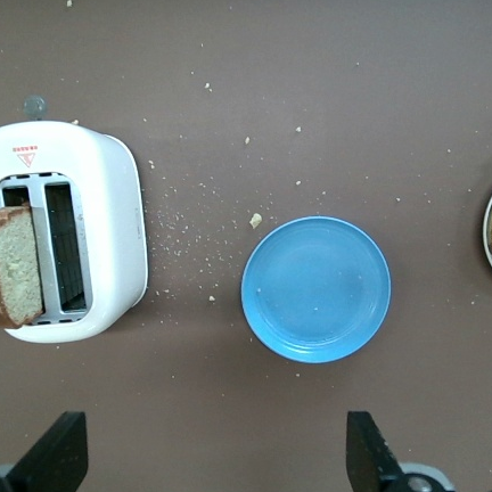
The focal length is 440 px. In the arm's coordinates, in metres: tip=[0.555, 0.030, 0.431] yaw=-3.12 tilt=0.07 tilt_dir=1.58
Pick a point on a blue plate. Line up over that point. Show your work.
Blue plate: pixel (317, 286)
Going straight down, the gripper lands at: (239, 248)
Error right in the image ≈ 0.105 m
Error up in the image ≈ -0.053 m
Image right, in the arm's axes = (cos(yaw), sin(yaw)) = (cos(-3.12), sin(-3.12)) = (-1.000, -0.022)
Image up, in the arm's axes = (-sin(yaw), cos(yaw)) = (0.022, -1.000)
Move = error right × image right + error up × image up = 0.105 × (-1.000, -0.022) + (-0.053) × (0.022, -1.000) = (-0.106, 0.051) m
Target = tip + move = (0.555, 0.030) + (-0.106, 0.051) = (0.449, 0.081) m
Length of the move = √((-0.106)² + 0.051²) = 0.118 m
Lined up to begin with (within 0.02 m)? 0.118 ≥ 0.02, so no
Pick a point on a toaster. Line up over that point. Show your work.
Toaster: pixel (66, 170)
Going straight down, the gripper lands at: (239, 248)
Error right in the image ≈ -0.160 m
Error up in the image ≈ 0.102 m
Image right, in the arm's axes = (cos(yaw), sin(yaw)) = (cos(-3.12), sin(-3.12)) = (-1.000, -0.022)
Image up, in the arm's axes = (-sin(yaw), cos(yaw)) = (0.022, -1.000)
Move = error right × image right + error up × image up = -0.160 × (-1.000, -0.022) + 0.102 × (0.022, -1.000) = (0.162, -0.098) m
Target = tip + move = (0.555, 0.030) + (0.162, -0.098) = (0.717, -0.068) m
Length of the move = √(0.162² + (-0.098)²) = 0.189 m
Lined up to begin with (within 0.02 m)? 0.189 ≥ 0.02, so no
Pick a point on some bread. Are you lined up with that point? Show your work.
Bread: pixel (6, 249)
Going straight down, the gripper lands at: (239, 248)
Error right in the image ≈ -0.199 m
Error up in the image ≈ 0.033 m
Image right, in the arm's axes = (cos(yaw), sin(yaw)) = (cos(-3.12), sin(-3.12)) = (-1.000, -0.022)
Image up, in the arm's axes = (-sin(yaw), cos(yaw)) = (0.022, -1.000)
Move = error right × image right + error up × image up = -0.199 × (-1.000, -0.022) + 0.033 × (0.022, -1.000) = (0.200, -0.029) m
Target = tip + move = (0.555, 0.030) + (0.200, -0.029) = (0.755, 0.001) m
Length of the move = √(0.200² + (-0.029)²) = 0.202 m
Lined up (within 0.02 m)? 0.202 ≥ 0.02, so no
